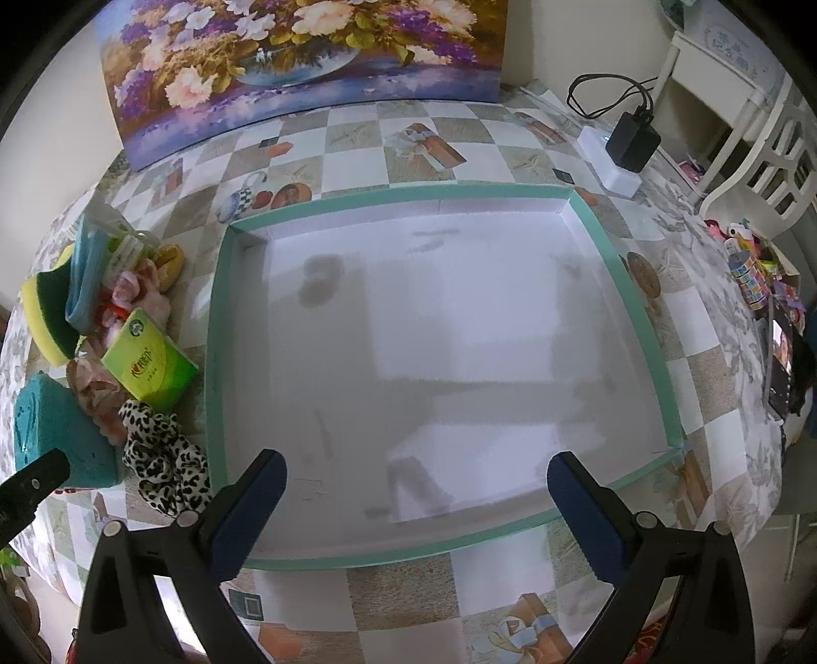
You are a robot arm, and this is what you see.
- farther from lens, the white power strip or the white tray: The white power strip
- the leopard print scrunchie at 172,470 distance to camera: 143 mm
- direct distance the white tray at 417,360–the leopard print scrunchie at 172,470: 174 mm
